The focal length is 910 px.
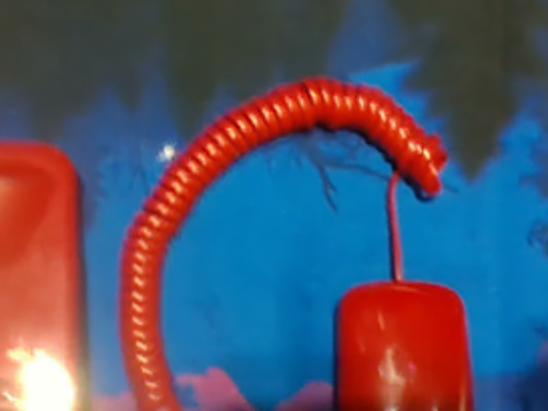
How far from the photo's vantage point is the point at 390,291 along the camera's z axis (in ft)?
1.066

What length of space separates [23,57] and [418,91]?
0.148 meters

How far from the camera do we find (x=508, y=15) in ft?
1.173

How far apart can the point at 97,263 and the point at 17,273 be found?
1.45 inches

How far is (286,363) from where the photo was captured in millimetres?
336

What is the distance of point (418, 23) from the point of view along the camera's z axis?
1.159 feet

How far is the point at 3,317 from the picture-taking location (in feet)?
0.972

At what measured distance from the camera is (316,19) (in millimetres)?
349

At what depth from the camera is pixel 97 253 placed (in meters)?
0.332

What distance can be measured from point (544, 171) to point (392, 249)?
2.58 inches

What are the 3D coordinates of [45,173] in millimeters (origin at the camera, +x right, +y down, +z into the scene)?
(-80, -11, 314)

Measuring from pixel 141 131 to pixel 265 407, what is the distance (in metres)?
0.113

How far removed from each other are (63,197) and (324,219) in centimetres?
9.7

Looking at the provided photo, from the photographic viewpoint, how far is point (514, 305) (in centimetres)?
34.9

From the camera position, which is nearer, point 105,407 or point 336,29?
point 105,407

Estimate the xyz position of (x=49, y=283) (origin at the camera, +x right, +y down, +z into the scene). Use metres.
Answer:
(-0.076, 0.026, 0.303)

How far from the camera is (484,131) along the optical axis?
1.157 feet

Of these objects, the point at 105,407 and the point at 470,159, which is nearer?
the point at 105,407

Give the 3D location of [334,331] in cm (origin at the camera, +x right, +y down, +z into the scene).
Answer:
(2.2, 4.7, 33.4)

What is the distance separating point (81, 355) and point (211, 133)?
0.311 ft

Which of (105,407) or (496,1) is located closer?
(105,407)
